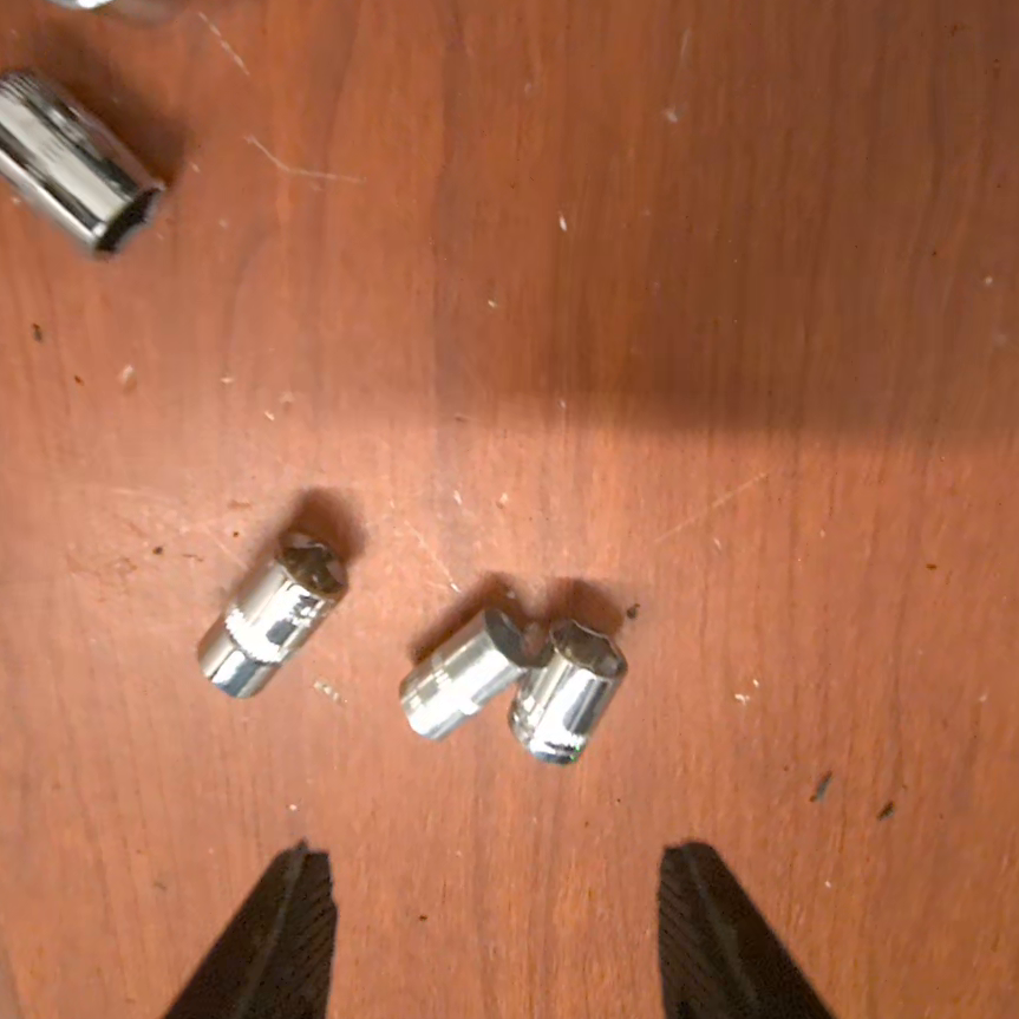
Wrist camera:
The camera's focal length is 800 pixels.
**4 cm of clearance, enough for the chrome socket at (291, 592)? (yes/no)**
Yes.

